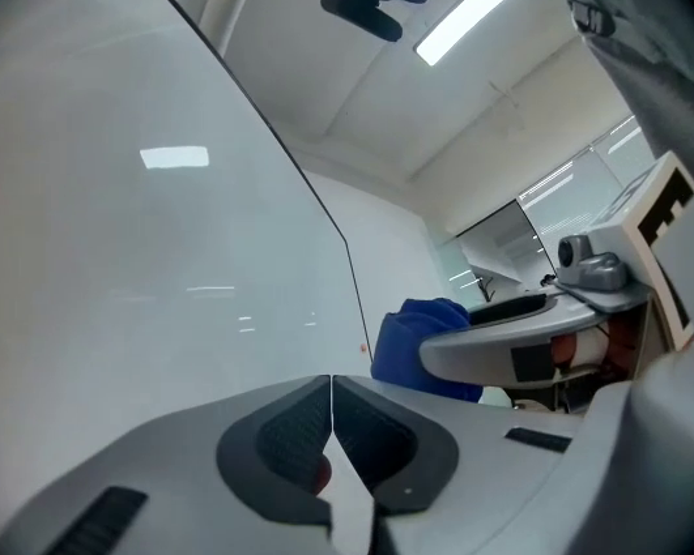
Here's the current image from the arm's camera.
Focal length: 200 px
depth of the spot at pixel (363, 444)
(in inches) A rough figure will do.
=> Around 3 in
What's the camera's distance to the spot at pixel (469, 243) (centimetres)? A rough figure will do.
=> Around 301 cm
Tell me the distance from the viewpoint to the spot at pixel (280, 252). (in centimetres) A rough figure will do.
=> Around 30 cm
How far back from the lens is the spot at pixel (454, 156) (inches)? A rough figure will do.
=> Around 93 in
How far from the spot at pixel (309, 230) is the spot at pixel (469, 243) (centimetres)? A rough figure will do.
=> Around 337 cm
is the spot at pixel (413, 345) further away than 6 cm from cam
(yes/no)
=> Yes
